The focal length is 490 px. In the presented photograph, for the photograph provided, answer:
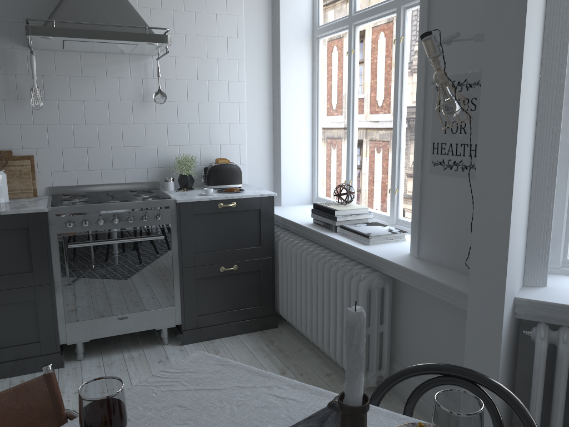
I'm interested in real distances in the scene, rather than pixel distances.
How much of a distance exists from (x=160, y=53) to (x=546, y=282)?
9.80 feet

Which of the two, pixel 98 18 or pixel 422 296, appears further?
pixel 98 18

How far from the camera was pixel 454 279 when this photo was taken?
2.20 m

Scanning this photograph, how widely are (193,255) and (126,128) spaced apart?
1.10 meters

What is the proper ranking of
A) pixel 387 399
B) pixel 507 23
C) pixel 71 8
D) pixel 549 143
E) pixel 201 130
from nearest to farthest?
pixel 507 23 < pixel 549 143 < pixel 387 399 < pixel 71 8 < pixel 201 130

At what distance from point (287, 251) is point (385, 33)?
5.29ft

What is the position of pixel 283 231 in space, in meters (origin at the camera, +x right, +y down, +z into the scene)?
(-0.01, 0.14, 3.78)

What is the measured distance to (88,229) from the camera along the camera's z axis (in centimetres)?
310

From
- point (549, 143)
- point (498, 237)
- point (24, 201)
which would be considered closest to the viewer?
point (498, 237)

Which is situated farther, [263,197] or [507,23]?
[263,197]

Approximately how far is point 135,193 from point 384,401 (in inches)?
90.5

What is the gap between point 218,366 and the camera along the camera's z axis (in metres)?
1.41

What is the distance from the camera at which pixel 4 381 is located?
298 centimetres

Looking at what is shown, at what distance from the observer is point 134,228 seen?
3.22m

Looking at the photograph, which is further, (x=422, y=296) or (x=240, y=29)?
(x=240, y=29)

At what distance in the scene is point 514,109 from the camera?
1703 mm

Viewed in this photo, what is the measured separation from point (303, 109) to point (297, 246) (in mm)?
1321

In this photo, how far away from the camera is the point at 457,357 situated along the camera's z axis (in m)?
2.36

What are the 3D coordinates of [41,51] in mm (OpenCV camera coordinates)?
(-1661, -1103, 3368)

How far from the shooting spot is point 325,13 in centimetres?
393

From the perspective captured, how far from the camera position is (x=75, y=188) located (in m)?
3.58

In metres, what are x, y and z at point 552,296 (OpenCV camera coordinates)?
(1.07, 0.33, 1.98)

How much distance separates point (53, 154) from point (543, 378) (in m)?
3.26
